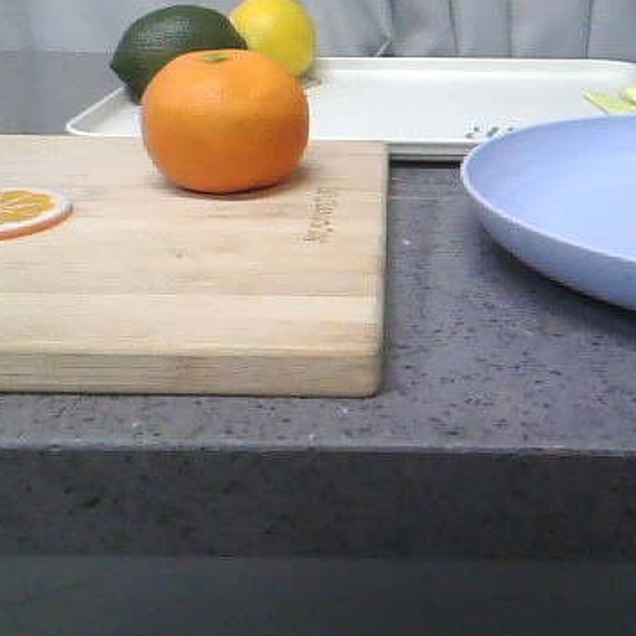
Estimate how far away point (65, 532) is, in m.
0.255
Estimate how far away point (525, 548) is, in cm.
25.5
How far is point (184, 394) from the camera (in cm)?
26.1
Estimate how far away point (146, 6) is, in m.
0.834
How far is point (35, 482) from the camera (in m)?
0.248
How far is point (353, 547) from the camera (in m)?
0.255
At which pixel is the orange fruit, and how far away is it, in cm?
(216, 121), 36.2 cm
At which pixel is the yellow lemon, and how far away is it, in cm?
(272, 26), 63.9 cm
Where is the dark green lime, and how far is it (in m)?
(159, 36), 0.584 m
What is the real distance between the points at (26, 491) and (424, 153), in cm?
29.5
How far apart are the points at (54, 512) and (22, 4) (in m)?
0.712
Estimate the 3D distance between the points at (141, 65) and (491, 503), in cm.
44.1
